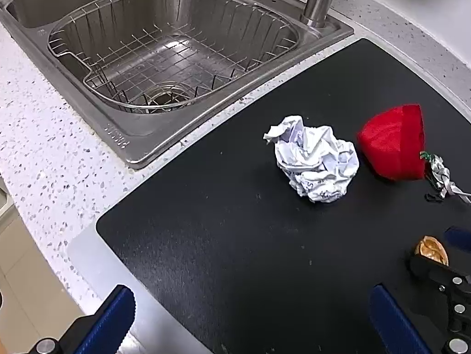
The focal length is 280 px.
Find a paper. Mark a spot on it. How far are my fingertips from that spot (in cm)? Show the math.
Where the fingertips would meet: at (248, 281), depth: about 13.1 cm
Paper: at (319, 164), depth: about 17.6 cm
Forward = object depth - fingertip depth = 17.6 - 13.1 = 4.5 cm
Right of the fingertips: about 4.6 cm
Down from the fingertips: about -6.3 cm
Straight-line distance = sqrt(forward^2 + right^2 + down^2) = sqrt(4.5^2 + 4.6^2 + (-6.3)^2) = 9.0 cm
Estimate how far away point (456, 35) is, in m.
0.29
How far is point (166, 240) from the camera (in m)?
0.18
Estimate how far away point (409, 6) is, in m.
0.31
